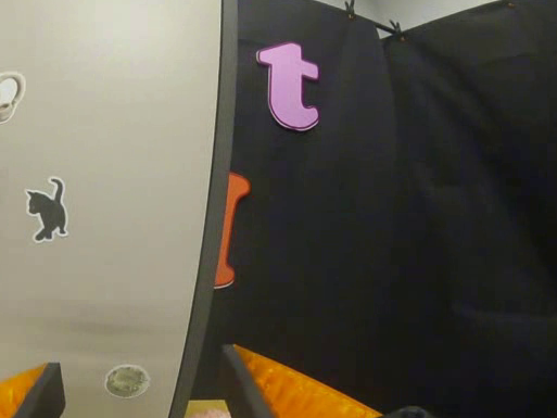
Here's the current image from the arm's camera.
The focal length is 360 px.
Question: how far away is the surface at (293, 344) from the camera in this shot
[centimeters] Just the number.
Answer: 96

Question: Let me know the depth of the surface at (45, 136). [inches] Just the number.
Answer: 9

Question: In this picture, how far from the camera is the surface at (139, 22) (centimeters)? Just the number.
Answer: 27

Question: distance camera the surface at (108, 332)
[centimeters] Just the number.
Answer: 26

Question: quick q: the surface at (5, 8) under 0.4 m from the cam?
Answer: Yes.

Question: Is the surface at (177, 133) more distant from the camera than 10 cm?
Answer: Yes.

